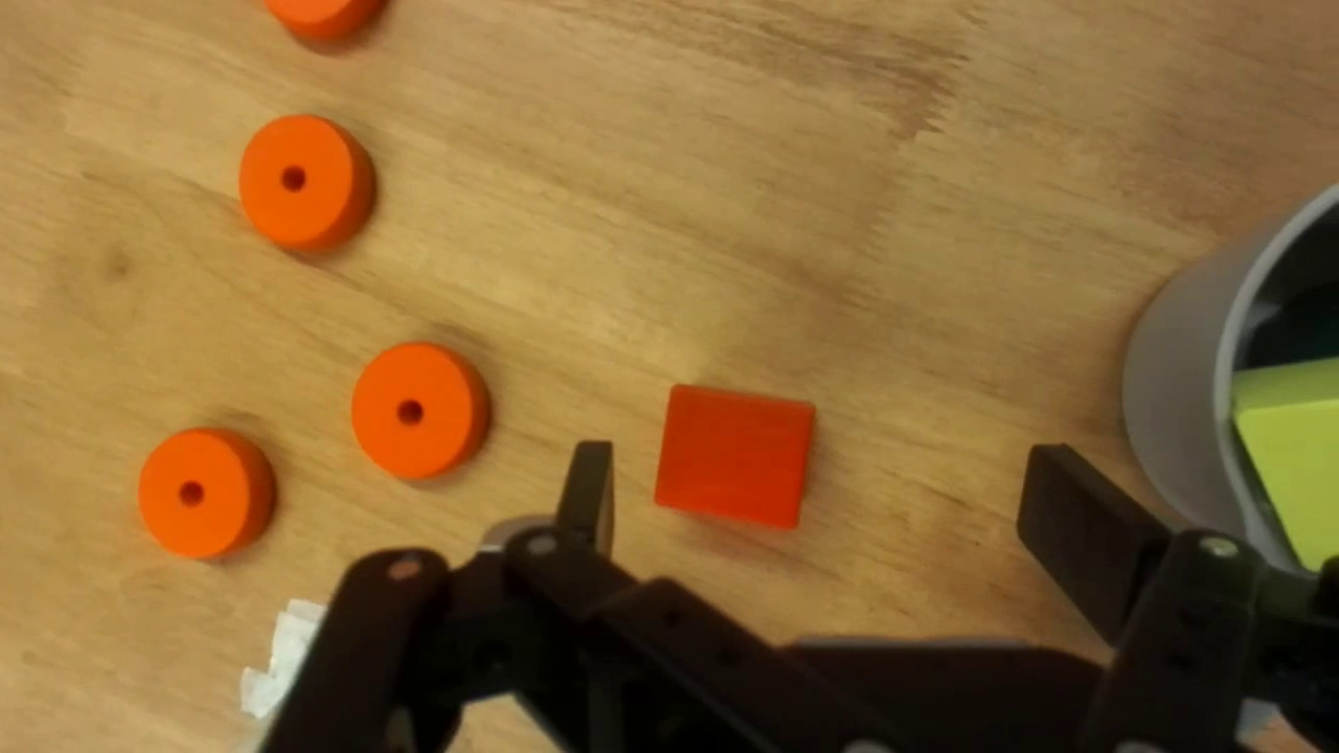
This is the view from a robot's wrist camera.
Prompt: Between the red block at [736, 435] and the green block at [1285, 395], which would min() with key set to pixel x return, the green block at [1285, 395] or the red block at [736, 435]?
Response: The red block.

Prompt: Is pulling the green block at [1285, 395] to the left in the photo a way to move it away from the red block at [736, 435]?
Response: No.

